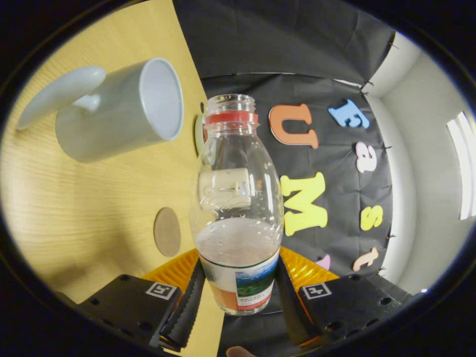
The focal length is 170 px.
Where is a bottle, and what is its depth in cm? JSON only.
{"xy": [235, 207], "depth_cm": 8.9}
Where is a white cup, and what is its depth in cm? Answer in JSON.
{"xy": [136, 90], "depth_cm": 6.7}
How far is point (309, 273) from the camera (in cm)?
8.5
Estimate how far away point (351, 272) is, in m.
0.83
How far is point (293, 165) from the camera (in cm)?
85.3
